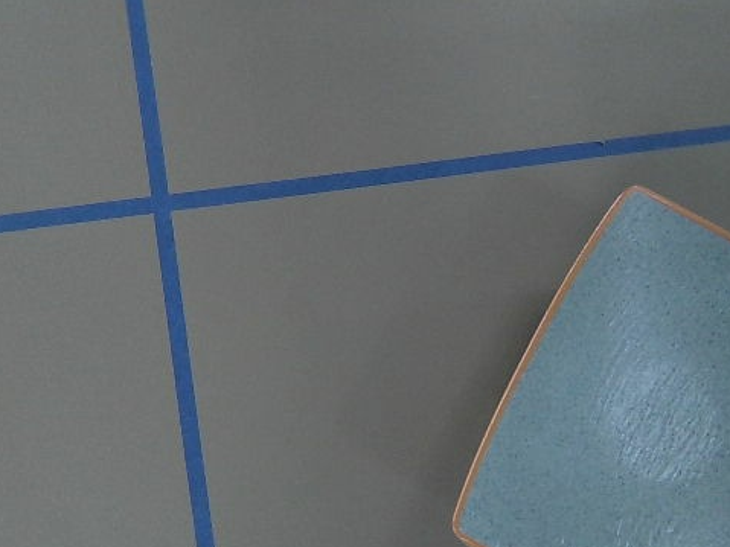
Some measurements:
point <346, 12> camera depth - 44.0 centimeters
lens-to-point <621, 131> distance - 44.3 centimeters
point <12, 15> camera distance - 42.9 centimeters
